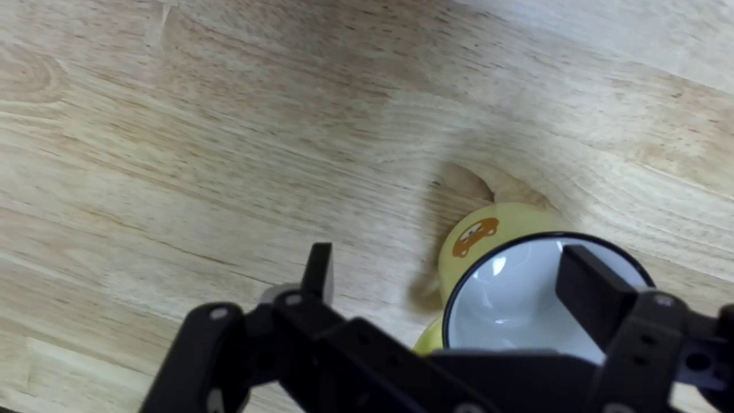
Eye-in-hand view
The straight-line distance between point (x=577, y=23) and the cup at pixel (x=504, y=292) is one hundred sixty-four millimetres.
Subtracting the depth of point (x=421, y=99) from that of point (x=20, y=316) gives fifty-six millimetres.
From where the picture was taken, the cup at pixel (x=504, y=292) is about two hundred seventy millimetres away.
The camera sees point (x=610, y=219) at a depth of two hundred sixty millimetres.
